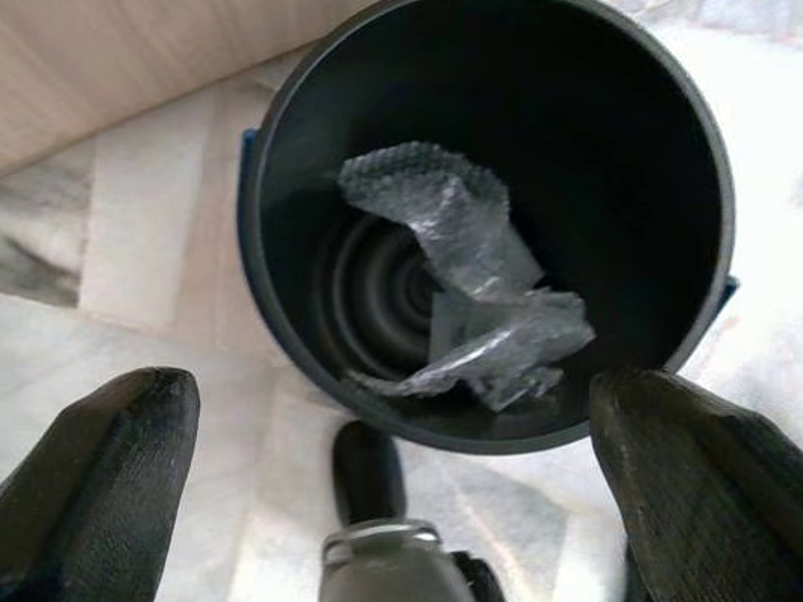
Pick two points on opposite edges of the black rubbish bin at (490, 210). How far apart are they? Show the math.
True size ≈ 28.6 cm
Opposite edges: (288, 356), (683, 71)
Size in the image = √((683 − 288)² + (356 − 71)²) = 487 px
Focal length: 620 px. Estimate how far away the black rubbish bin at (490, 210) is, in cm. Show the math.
Distance = focal length × true size / size in the image = 620 × 28.6 / 487 = 36.4 cm
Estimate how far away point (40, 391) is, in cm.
65.9
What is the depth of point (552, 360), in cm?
45.9
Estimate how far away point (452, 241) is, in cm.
53.8
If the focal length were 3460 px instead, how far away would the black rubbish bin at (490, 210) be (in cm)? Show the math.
Distance = focal length × true size / size in the image = 3460 × 28.6 / 487 = 203.2 cm
